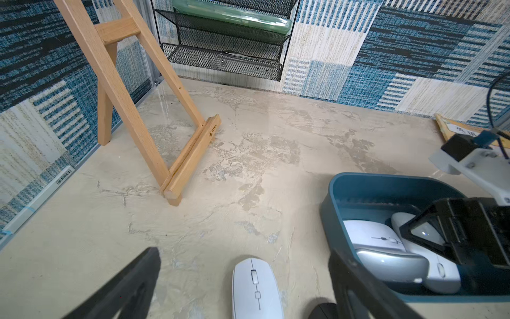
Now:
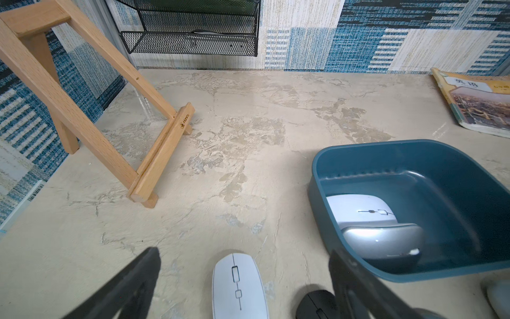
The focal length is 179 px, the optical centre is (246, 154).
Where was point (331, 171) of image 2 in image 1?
[343, 195]
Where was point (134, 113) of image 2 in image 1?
[162, 116]
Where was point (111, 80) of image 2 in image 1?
[140, 83]
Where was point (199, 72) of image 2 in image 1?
[222, 86]
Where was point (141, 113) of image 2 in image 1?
[168, 116]
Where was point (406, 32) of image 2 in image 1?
[414, 79]
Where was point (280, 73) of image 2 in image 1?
[296, 98]
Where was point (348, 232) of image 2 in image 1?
[361, 253]
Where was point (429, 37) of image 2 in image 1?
[434, 86]
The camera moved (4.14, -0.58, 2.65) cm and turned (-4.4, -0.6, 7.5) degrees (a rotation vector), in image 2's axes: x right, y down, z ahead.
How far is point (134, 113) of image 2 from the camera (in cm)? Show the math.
Same point in image 1: (162, 116)
Lens distortion: small
With the camera's turn undone = (162, 116) rotated by (4.4, 0.6, -7.5) degrees = (158, 113)
Shift in x = 158 - 134 = 24 px
Pixels from centre = 158 - 246 = -88 px
Depth = (focal length * move right - pixels from centre * move ahead) / shift = (179 * 4.14 - (-88) * 2.65) / 24 = (741.06 - (-233.2)) / 24 = 974.26 / 24 = 40.6 cm
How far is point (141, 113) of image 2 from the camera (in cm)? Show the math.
Same point in image 1: (168, 116)
Lens distortion: small
With the camera's turn undone = (168, 116) rotated by (4.4, 0.6, -7.5) degrees = (164, 112)
Shift in x = 164 - 141 = 23 px
Pixels from centre = 164 - 246 = -82 px
Depth = (focal length * move right - pixels from centre * move ahead) / shift = (179 * 4.14 - (-82) * 2.65) / 23 = (741.06 - (-217.3)) / 23 = 958.36 / 23 = 41.7 cm
